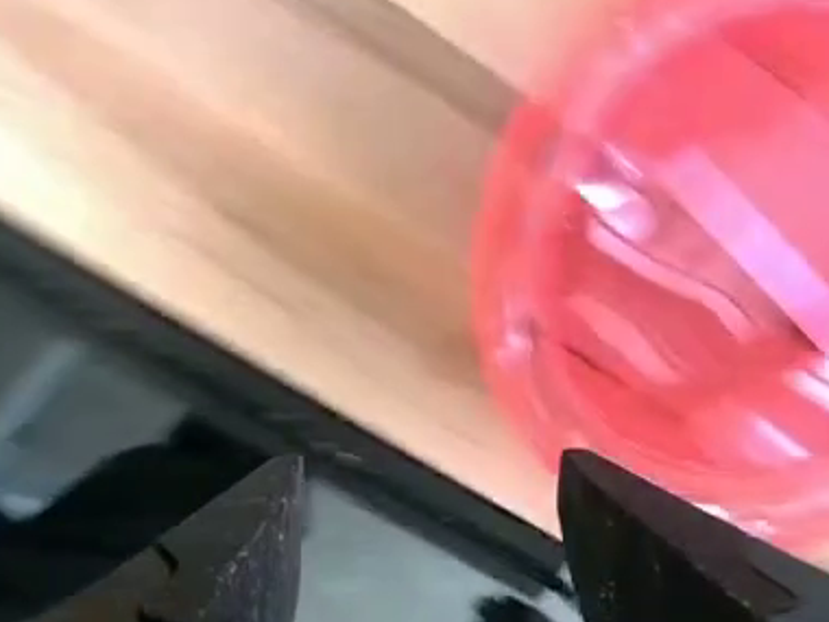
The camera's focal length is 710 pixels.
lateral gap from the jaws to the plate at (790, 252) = right 9.6 centimetres
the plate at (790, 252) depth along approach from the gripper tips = 8.1 centimetres
